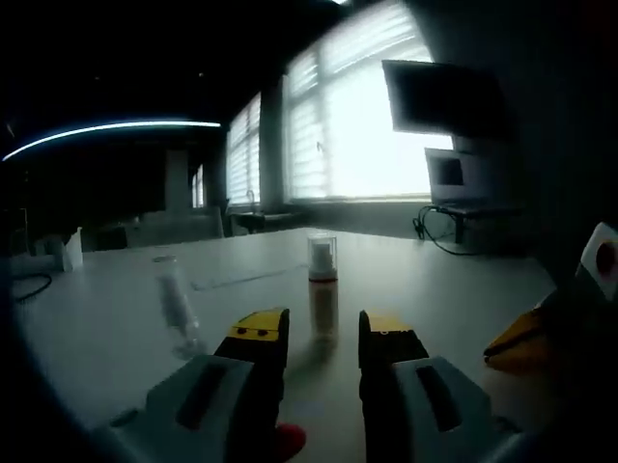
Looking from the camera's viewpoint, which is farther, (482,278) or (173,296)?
(482,278)

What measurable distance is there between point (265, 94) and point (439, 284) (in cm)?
313.4

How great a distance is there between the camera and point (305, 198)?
2010mm

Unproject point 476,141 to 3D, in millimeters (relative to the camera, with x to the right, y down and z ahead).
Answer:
(708, -362, 635)

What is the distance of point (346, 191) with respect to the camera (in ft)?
5.274

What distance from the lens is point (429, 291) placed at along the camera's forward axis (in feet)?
0.969

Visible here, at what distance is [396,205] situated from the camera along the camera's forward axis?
125.1 cm

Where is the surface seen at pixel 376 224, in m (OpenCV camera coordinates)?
(0.427, 0.002, 1.390)

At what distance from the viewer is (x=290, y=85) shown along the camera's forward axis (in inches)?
82.34

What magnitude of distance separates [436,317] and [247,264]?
451 millimetres

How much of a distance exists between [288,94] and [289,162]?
916mm

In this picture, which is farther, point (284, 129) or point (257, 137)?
point (257, 137)

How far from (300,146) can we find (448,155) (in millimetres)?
1574

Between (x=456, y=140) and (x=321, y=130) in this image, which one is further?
(x=321, y=130)

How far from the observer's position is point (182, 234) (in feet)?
2.930

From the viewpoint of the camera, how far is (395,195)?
1280 mm

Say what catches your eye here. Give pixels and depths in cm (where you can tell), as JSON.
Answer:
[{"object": "clear cover", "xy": [322, 255]}, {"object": "white table", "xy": [454, 289], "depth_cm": 28.0}, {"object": "monitor", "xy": [444, 96], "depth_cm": 60.8}, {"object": "slim clear container", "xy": [174, 307]}, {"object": "pump bottle", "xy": [323, 291], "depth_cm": 18.9}]

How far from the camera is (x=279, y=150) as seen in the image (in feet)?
7.429
